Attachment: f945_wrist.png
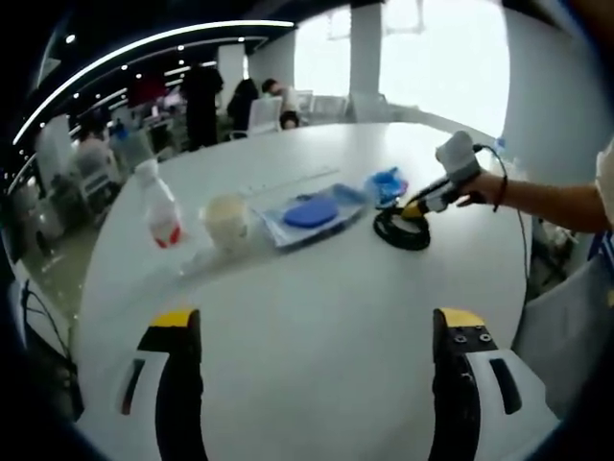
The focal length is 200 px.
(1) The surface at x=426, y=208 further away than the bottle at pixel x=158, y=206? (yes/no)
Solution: Yes
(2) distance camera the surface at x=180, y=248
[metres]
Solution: 0.308 m
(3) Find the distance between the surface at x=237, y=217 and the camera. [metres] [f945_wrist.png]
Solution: 0.260 m
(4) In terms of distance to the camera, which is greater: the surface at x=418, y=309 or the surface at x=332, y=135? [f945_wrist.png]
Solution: The surface at x=332, y=135
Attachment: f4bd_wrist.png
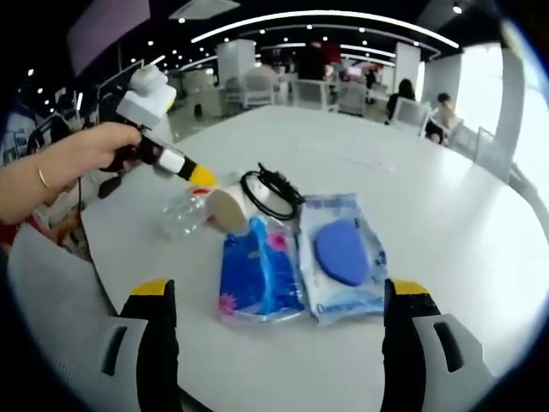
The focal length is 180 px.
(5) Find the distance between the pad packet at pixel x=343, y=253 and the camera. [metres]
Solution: 0.226 m
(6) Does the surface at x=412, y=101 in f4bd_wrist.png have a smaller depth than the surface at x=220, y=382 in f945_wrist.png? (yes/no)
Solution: No
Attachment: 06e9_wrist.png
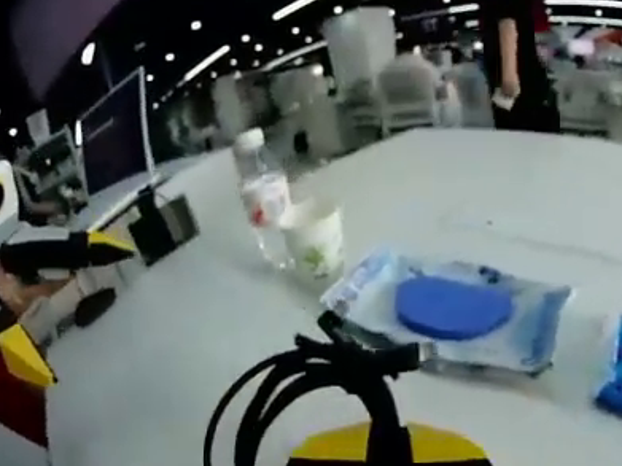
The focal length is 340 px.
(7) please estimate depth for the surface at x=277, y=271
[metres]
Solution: 0.436 m
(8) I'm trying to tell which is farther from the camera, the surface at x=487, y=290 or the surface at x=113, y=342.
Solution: The surface at x=113, y=342
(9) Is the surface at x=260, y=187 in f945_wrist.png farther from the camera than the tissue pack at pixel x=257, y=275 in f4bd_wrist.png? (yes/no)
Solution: Yes
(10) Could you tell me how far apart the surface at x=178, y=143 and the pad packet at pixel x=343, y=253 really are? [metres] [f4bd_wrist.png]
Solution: 0.679 m
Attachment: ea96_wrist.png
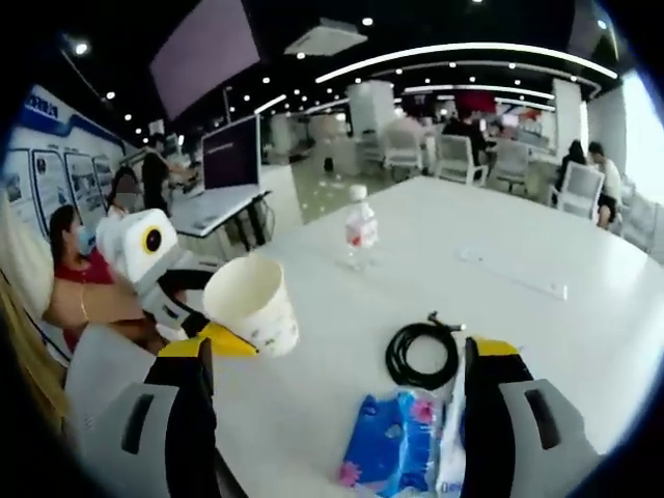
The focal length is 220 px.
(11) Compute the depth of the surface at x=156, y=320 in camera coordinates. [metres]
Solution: 0.136 m
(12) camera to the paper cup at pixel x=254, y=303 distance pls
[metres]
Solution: 0.152 m
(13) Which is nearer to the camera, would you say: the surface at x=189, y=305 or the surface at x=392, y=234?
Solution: The surface at x=189, y=305
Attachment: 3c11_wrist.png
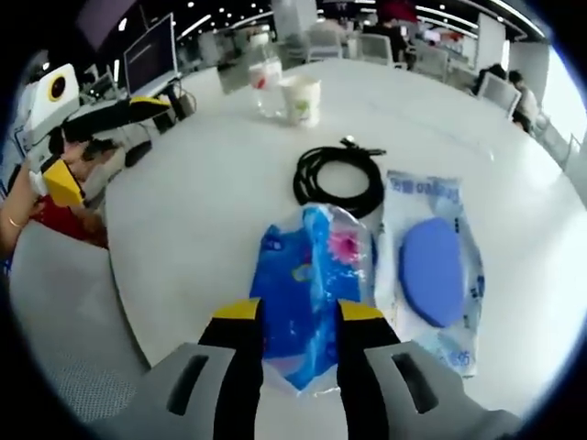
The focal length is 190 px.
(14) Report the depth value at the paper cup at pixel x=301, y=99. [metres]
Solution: 0.264 m
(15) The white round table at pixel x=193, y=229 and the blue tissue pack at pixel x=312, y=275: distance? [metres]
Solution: 0.160 m
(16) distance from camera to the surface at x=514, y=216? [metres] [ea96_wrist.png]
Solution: 0.566 m
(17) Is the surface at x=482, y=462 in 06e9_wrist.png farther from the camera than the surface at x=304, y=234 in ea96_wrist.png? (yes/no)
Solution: No
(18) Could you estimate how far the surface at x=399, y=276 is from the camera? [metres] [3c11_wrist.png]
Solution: 0.139 m
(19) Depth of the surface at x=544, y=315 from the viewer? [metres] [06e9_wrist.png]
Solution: 0.204 m
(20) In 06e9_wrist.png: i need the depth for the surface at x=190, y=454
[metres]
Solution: 0.215 m
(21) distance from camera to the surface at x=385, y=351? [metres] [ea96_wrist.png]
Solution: 0.285 m
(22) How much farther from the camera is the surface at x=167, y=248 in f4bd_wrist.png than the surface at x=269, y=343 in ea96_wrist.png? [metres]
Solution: 0.087 m
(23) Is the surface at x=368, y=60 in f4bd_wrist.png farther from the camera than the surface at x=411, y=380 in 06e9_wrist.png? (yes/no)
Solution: Yes
